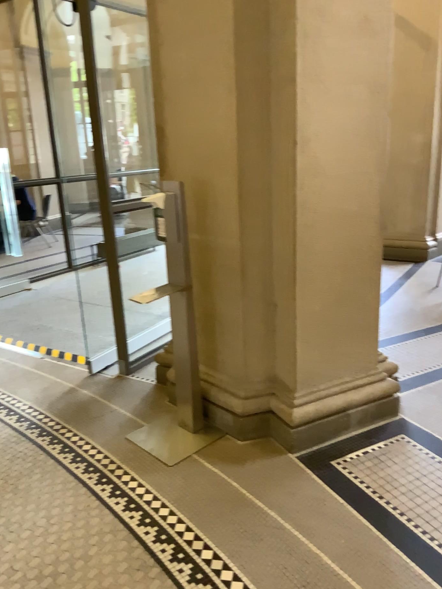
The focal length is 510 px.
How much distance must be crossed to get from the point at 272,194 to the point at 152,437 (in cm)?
143

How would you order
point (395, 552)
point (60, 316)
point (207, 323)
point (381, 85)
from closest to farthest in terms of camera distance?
point (395, 552)
point (381, 85)
point (207, 323)
point (60, 316)

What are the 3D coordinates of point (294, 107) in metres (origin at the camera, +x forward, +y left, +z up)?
(2.22, -0.32, 0.81)

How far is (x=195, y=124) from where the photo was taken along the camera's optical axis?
8.28 ft

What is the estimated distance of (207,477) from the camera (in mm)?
2403

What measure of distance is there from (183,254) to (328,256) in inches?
28.5

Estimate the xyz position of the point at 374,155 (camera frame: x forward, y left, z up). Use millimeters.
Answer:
(2460, -738, 671)

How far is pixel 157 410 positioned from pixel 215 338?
0.62 meters

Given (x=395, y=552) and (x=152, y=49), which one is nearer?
(x=395, y=552)

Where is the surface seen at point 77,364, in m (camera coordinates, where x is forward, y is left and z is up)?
(3.78, 1.06, -0.52)

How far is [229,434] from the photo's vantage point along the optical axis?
107 inches

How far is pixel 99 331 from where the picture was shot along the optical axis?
4400 millimetres

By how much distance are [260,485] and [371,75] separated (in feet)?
6.38

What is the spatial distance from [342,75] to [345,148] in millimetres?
311

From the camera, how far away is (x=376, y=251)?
8.64ft

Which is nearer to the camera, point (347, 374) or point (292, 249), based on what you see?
point (292, 249)

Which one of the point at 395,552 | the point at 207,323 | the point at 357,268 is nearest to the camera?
the point at 395,552

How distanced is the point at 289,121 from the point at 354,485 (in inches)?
65.3

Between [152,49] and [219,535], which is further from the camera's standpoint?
[152,49]

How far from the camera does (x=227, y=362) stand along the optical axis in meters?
2.74

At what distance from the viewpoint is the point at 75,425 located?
9.57ft

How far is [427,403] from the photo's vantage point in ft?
9.79

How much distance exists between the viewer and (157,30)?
2.60 meters
